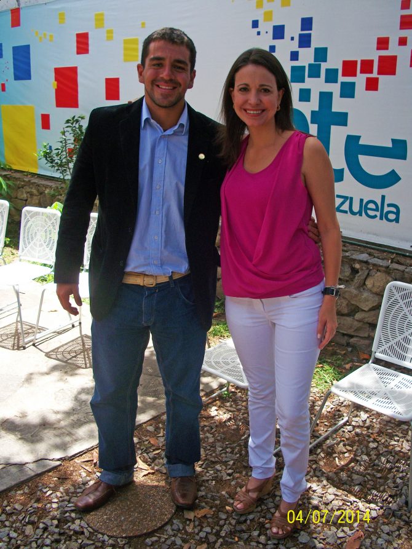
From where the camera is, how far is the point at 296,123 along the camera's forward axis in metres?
4.68

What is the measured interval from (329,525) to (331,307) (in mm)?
1121

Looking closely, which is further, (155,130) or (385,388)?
(385,388)

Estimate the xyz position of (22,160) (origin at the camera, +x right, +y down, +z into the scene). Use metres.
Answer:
(-2.60, -1.61, 7.95)

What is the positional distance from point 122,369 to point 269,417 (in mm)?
739

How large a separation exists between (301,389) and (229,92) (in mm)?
1343

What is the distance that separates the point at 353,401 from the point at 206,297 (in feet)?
3.56

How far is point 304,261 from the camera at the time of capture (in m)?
2.36

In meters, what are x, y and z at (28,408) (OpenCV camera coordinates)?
(-1.18, 0.89, 3.74)

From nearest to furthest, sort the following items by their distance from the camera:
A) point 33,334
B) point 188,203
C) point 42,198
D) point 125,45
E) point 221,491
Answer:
point 188,203 < point 221,491 < point 33,334 < point 125,45 < point 42,198

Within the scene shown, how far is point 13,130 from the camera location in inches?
313

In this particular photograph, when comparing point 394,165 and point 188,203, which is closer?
point 188,203

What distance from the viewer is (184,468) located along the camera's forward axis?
2.90 meters

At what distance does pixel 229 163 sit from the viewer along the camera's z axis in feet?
8.18

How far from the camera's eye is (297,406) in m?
2.43

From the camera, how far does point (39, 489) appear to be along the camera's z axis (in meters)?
2.95

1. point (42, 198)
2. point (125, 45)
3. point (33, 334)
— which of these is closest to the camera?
point (33, 334)

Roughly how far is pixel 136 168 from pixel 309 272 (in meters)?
0.87

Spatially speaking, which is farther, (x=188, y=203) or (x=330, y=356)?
(x=330, y=356)

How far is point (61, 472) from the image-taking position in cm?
310

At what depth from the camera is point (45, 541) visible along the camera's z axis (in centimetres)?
259

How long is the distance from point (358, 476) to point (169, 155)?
2024 mm

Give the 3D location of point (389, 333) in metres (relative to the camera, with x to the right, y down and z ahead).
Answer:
(1.15, 0.37, 3.52)
